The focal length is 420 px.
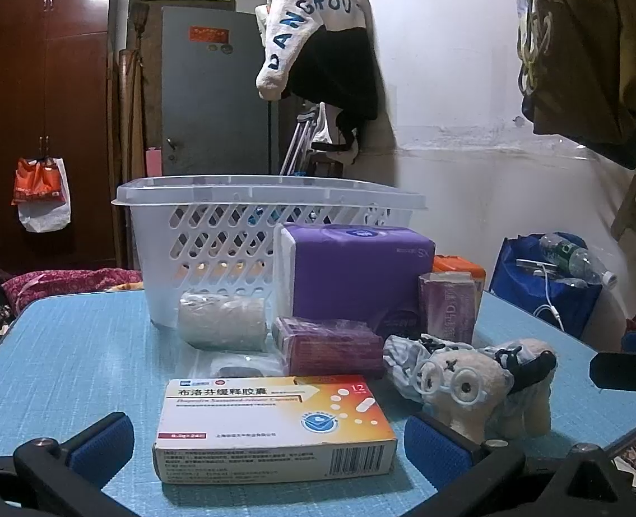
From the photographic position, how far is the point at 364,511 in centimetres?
17.2

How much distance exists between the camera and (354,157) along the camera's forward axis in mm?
1652

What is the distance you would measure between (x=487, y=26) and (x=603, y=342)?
0.846 meters

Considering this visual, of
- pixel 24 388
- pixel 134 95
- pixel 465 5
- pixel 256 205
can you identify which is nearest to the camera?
pixel 24 388

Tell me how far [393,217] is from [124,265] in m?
2.406

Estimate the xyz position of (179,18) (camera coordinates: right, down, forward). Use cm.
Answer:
(-86.1, -166.4, 238.2)

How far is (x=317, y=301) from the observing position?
304 millimetres

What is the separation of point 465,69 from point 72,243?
2193 millimetres

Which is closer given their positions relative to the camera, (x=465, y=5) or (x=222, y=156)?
(x=465, y=5)

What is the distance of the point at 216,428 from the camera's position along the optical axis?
19.0 centimetres

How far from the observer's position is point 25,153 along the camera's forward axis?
1942 millimetres

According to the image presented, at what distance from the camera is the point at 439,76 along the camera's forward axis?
117.9cm

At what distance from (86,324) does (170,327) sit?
8.7 cm

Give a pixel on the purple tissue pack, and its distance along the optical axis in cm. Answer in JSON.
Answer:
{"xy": [357, 271], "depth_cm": 30.7}

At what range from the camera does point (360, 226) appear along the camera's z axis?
1.146ft

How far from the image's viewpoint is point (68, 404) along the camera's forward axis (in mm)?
227

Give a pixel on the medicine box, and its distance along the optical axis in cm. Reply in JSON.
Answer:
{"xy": [275, 430], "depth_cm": 19.3}

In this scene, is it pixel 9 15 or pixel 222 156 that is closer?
pixel 9 15

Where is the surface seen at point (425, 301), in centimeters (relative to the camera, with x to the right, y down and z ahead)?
(8.0, 3.0, 30.2)

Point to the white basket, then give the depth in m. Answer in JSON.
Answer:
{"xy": [213, 226], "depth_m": 0.335}
